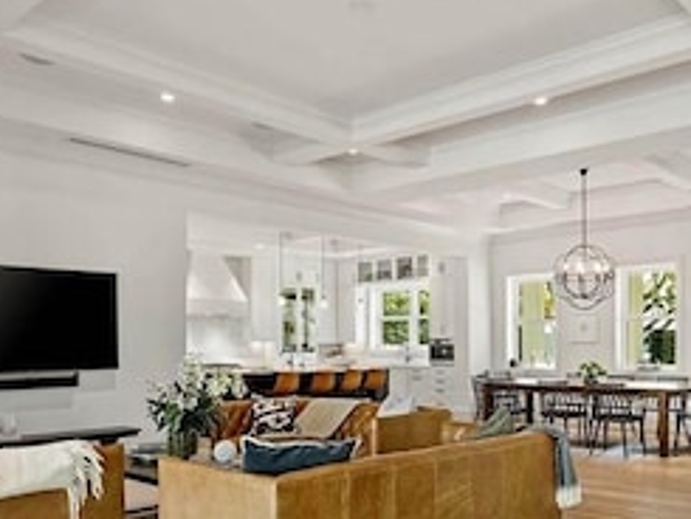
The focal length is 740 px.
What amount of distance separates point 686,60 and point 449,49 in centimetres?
168

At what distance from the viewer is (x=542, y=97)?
19.2ft

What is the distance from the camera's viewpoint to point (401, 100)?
6597 millimetres

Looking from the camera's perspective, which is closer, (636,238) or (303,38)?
(303,38)

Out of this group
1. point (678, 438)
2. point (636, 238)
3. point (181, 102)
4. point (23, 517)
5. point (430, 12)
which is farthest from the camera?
point (636, 238)

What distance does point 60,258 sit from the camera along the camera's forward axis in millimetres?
7024

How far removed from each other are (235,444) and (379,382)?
4.53m

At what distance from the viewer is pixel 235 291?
36.7 feet

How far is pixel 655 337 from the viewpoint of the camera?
32.9ft

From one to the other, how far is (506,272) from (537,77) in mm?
6366

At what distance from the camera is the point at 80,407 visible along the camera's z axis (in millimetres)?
6956

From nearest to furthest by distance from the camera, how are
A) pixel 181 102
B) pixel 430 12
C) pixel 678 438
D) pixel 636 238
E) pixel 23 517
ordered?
pixel 23 517 → pixel 430 12 → pixel 181 102 → pixel 678 438 → pixel 636 238

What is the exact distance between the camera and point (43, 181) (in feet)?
22.9

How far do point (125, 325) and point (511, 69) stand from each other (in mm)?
4297

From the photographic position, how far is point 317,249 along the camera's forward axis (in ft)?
39.9

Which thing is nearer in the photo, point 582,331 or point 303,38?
point 303,38

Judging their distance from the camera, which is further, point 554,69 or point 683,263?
point 683,263

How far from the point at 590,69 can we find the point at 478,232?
20.2 feet

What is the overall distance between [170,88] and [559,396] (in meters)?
6.27

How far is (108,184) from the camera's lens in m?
7.45

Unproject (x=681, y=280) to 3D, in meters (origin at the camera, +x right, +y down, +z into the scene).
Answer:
(4.53, 0.32, 9.78)

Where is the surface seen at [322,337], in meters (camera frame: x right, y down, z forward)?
(-0.36, 1.40, 12.74)

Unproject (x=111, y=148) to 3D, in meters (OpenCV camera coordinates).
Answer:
(-2.12, -0.96, 7.14)
